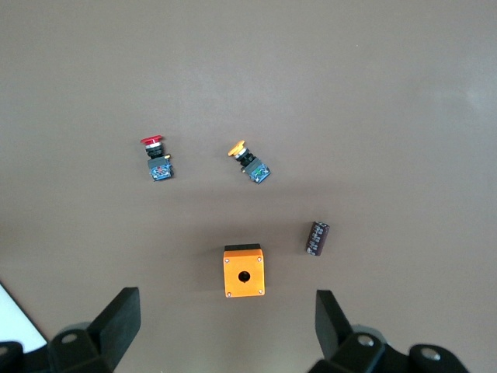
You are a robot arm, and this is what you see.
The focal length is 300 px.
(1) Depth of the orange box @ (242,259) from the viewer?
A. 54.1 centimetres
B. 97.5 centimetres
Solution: A. 54.1 centimetres
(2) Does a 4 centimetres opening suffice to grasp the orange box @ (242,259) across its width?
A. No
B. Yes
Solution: A. No
